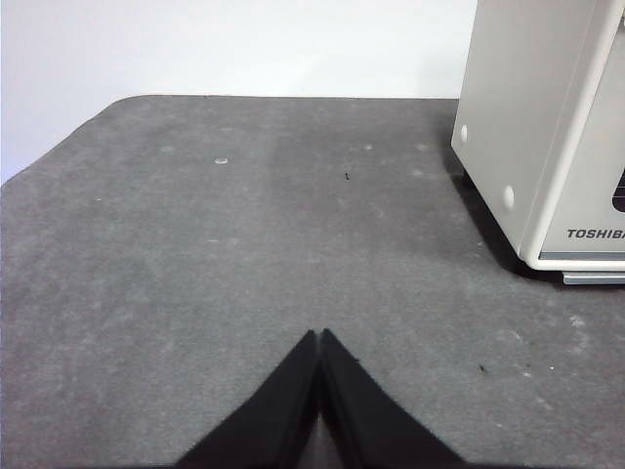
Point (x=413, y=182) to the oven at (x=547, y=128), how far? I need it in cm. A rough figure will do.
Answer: roughly 20cm
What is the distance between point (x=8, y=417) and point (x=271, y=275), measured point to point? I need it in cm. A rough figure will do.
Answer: That's roughly 17cm.
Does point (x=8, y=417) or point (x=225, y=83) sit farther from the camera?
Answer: Point (x=225, y=83).
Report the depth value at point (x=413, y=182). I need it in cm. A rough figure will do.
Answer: Somewhere near 46cm.
